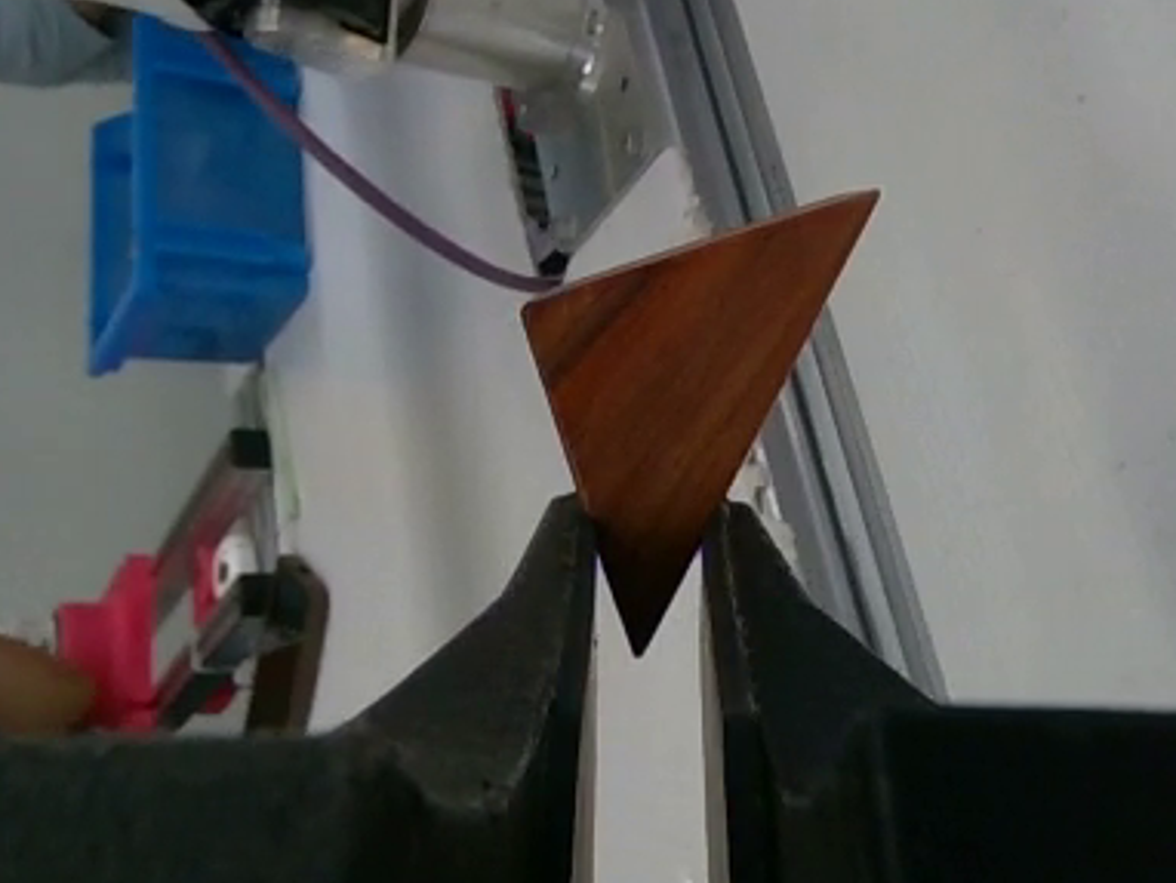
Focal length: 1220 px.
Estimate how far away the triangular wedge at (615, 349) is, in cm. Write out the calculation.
Real size ≈ 3.0 cm
Opposite edges: (526, 302), (761, 425)
Size in the image = √((761 - 526)² + (425 - 302)²) = 265 px
Distance from the camera = focal length · real size / size in the image = 1220 · 3.0 / 265 = 13.8 cm
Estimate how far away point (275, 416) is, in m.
0.845
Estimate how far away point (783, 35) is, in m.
0.414
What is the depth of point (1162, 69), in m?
0.286
